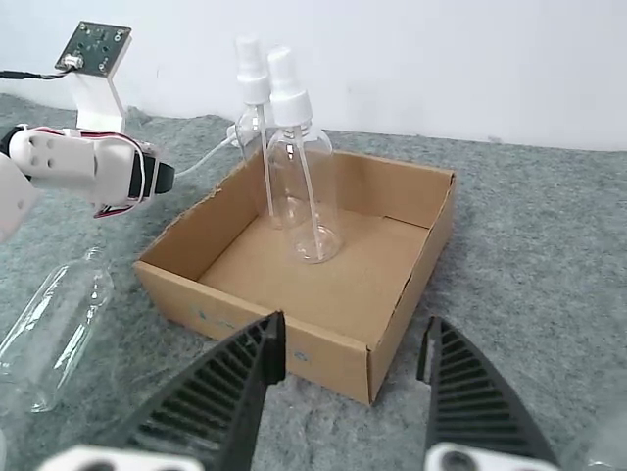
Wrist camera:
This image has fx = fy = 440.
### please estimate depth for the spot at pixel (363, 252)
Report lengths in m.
Around 0.414 m.

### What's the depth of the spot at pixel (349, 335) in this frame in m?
Around 0.350 m.

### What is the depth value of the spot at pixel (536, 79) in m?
Around 0.485 m.

